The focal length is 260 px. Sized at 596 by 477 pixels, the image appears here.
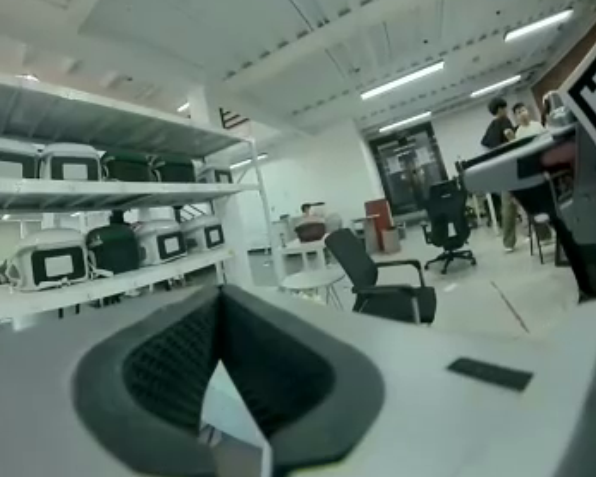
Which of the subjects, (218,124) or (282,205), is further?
(282,205)

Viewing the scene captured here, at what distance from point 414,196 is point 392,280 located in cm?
345.8

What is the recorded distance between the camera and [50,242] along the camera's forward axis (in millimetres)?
755

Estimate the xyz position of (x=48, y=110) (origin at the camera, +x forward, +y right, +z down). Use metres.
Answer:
(0.714, -1.107, -0.521)

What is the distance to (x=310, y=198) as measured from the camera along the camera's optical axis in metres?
5.622

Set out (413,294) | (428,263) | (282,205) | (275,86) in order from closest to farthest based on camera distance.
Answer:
(413,294) < (275,86) < (428,263) < (282,205)

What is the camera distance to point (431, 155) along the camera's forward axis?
19.735 ft

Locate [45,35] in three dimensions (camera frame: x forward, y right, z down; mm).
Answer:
(763, -1533, -1208)

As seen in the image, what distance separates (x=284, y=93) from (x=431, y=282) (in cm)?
312.9

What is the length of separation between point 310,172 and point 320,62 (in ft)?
9.279

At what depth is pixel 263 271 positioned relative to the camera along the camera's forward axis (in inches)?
189.84

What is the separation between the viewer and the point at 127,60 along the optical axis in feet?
4.591

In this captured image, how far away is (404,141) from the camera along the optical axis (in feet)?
19.925

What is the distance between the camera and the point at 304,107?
13.585ft

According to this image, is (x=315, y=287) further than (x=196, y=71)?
No

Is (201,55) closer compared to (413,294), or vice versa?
(413,294)

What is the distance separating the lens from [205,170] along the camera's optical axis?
1.812 m

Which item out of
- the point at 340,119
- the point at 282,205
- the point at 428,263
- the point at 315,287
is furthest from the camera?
the point at 282,205

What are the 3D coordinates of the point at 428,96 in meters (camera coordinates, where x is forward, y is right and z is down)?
(5.275, 3.103, -2.896)

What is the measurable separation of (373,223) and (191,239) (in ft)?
13.979

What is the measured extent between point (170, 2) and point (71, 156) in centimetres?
144.9

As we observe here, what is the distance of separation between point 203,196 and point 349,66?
8.959 feet

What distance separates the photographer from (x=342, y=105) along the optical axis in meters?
4.408
